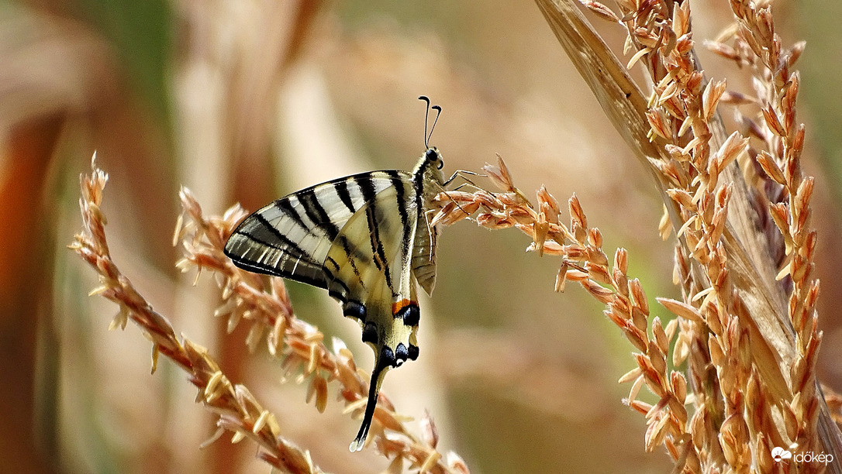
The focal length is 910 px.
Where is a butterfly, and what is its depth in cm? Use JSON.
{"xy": [356, 252], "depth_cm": 17.5}
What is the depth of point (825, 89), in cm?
19.1
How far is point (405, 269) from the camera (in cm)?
17.5
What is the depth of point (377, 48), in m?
0.197
